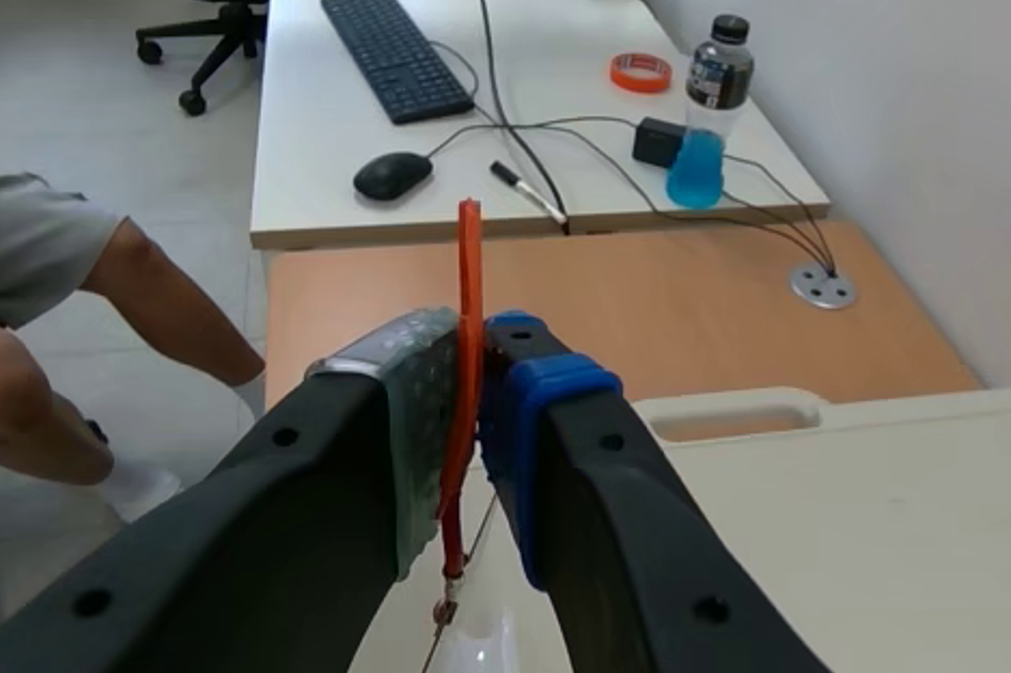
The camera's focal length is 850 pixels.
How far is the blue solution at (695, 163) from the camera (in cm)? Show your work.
True size ~ 9.0 cm
Opposite edges: (695, 130), (695, 208)
Size in pixels = 208 - 130 = 78 px
Distance from the camera = focal length * true size / size in pixels = 850 * 9.0 / 78 = 98.1 cm
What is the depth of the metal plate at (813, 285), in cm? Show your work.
True size ~ 7.4 cm
Opposite edges: (789, 277), (856, 295)
Size in pixels = sqrt((856 - 789)**2 + (295 - 277)**2) = 69 px
Distance from the camera = focal length * true size / size in pixels = 850 * 7.4 / 69 = 91.2 cm
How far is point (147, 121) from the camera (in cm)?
224.5
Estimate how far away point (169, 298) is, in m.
1.267
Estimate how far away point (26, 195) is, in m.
1.143
